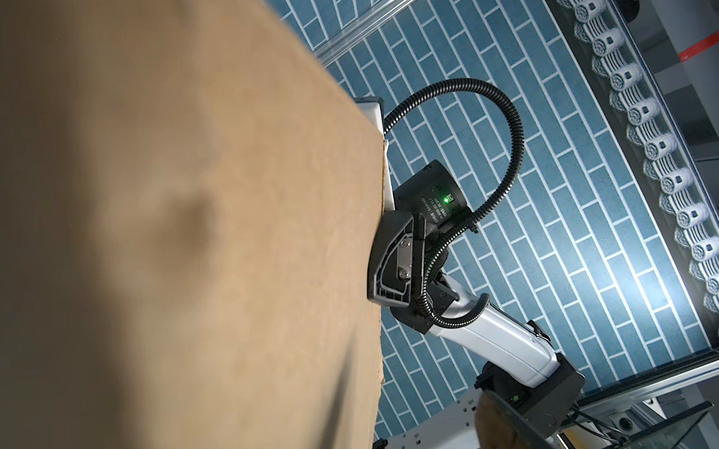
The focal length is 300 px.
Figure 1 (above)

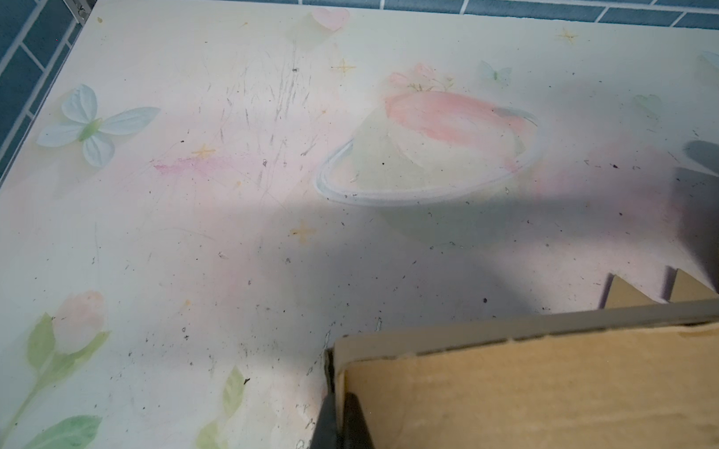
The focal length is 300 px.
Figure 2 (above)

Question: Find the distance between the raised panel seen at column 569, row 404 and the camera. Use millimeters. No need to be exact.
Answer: 106 millimeters

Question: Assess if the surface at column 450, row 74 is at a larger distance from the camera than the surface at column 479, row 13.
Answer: No

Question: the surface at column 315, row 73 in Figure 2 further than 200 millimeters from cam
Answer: Yes

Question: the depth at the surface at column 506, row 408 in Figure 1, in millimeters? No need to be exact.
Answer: 82 millimeters

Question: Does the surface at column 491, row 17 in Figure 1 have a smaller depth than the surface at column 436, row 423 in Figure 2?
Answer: No

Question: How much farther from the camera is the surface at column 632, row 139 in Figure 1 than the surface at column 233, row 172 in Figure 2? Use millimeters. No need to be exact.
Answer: 419 millimeters

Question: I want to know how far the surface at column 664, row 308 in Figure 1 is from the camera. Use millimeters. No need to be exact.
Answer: 760 millimeters

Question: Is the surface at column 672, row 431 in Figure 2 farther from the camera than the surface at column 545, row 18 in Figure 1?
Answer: No

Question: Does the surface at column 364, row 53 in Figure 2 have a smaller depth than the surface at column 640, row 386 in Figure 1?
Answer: Yes

